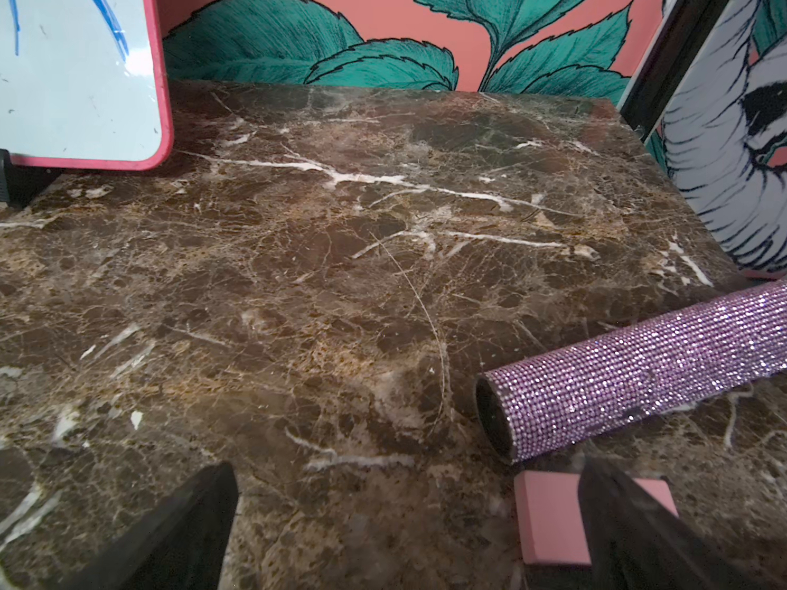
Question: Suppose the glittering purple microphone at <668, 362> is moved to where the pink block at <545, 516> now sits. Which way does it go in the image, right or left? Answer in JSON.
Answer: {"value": "left"}

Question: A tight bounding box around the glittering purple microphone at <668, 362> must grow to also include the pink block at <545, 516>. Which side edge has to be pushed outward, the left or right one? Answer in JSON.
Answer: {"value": "left"}

